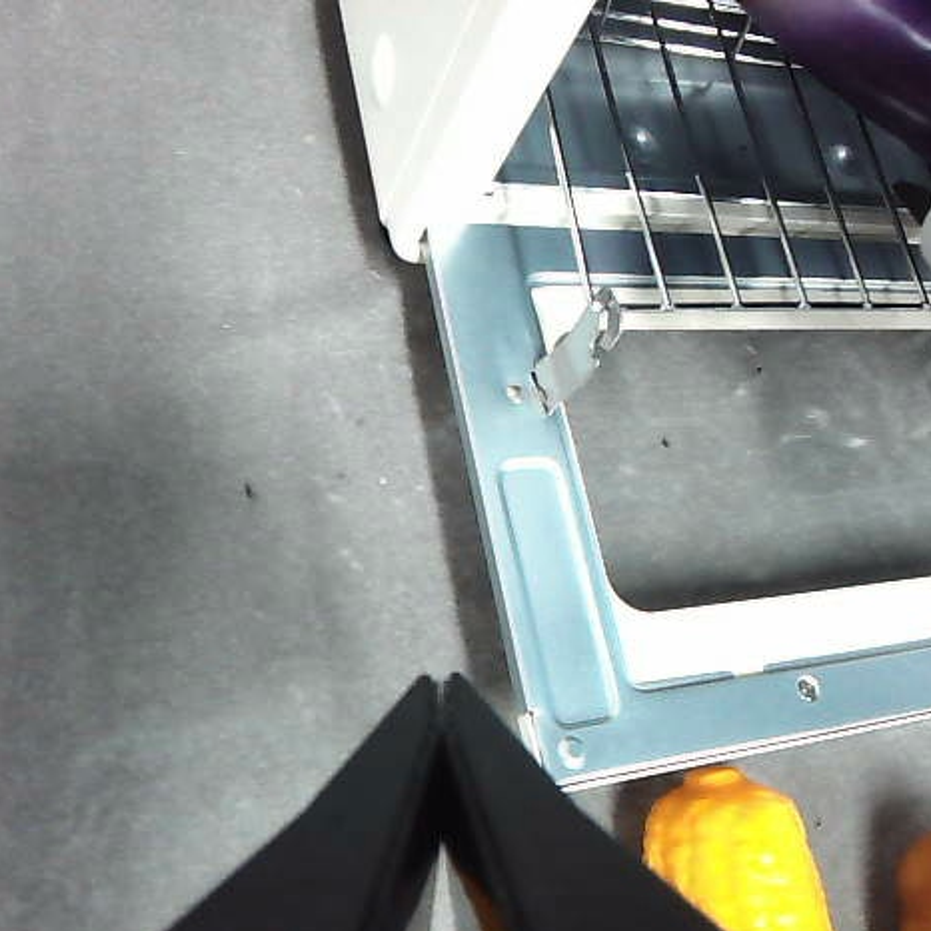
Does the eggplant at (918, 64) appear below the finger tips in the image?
no
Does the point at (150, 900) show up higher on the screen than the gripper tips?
no
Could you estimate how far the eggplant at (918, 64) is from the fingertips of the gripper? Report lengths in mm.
200 mm
